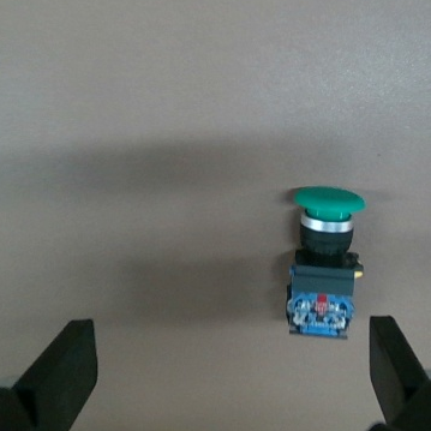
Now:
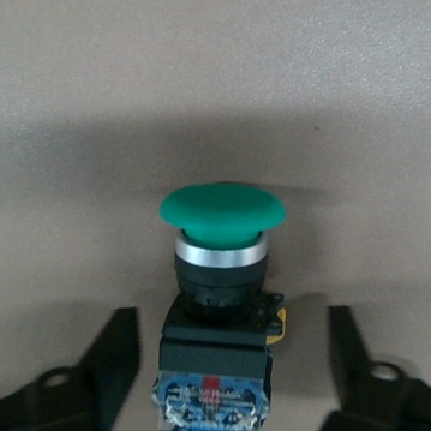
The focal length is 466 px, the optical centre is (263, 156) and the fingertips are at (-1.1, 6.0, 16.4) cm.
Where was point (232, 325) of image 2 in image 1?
[334, 265]
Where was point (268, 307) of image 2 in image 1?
[351, 259]
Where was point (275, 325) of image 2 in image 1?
[359, 267]
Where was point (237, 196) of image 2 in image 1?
[335, 193]
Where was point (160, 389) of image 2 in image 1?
[292, 303]
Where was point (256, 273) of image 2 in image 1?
[348, 237]
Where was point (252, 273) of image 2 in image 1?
[346, 237]
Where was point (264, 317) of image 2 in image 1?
[351, 263]
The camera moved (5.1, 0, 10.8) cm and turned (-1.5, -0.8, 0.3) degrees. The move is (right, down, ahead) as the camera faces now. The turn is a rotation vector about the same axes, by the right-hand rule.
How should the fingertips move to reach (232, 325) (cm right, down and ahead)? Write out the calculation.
Match in image 1: (334, 265)
Lens distortion: small
With the camera's turn undone = (334, 265) rotated by (1.5, 0.8, -0.3) degrees = (341, 252)
Parallax in x = 341 - 232 = 109 px
Pixels from centre = 341 - 263 = 78 px
Depth = (focal length * move right - pixels from centre * move ahead) / parallax = (466 * 5.1 - 78 * 10.8) / 109 = (2376.6 - 842.4) / 109 = 1534.2 / 109 = 14.1 cm
Right of the camera = (x - centre x) * depth / focal length = (232 - 263) * 14.1 / 466 = -0.9 cm
Down from the camera = (y - centre y) * depth / focal length = (325 - 156) * 14.1 / 466 = 5.1 cm
Offset = (right, down, depth) - fingertips = (-0.9, 5.1, 14.1) - (-1.1, 6.0, 16.4) = (0.2, -0.9, -2.3) cm
If I closed now, would that point be between the fingertips? maybe
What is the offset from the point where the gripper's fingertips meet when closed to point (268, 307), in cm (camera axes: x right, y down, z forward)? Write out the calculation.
Match in image 1: (351, 259)
Lens distortion: small
With the camera's turn undone = (351, 259) rotated by (1.5, 0.8, -0.3) degrees = (358, 246)
Parallax in x = 358 - 268 = 90 px
Pixels from centre = 358 - 263 = 95 px
Depth = (focal length * move right - pixels from centre * move ahead) / parallax = (466 * 5.1 - 95 * 10.8) / 90 = (2376.6 - 1026) / 90 = 1350.6 / 90 = 15.0 cm
Right of the camera = (x - centre x) * depth / focal length = (268 - 263) * 15.0 / 466 = 0.2 cm
Down from the camera = (y - centre y) * depth / focal length = (307 - 156) * 15.0 / 466 = 4.9 cm
Offset = (right, down, depth) - fingertips = (0.2, 4.9, 15.0) - (-1.1, 6.0, 16.4) = (1.3, -1.1, -1.4) cm
If I closed now, would that point be between the fingertips? maybe
